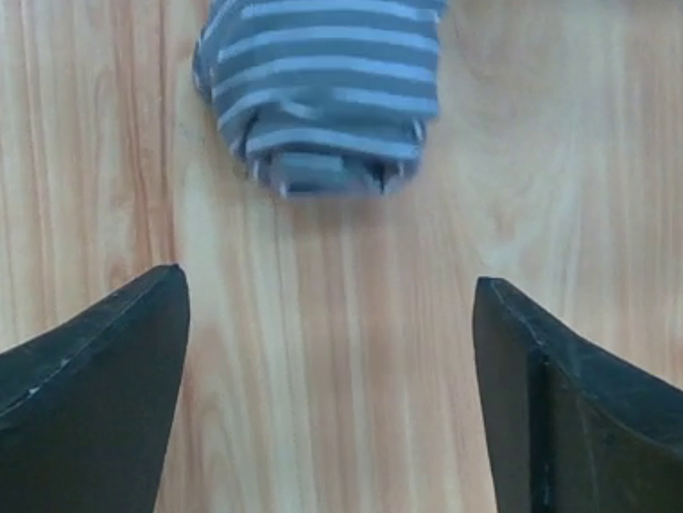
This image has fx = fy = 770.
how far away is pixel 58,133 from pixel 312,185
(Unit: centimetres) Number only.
7.1
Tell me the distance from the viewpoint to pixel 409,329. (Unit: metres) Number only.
0.234
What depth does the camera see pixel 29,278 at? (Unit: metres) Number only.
0.195
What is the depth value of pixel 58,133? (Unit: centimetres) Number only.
19.3
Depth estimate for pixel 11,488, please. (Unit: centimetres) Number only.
7.9
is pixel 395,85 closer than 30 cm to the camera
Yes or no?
yes
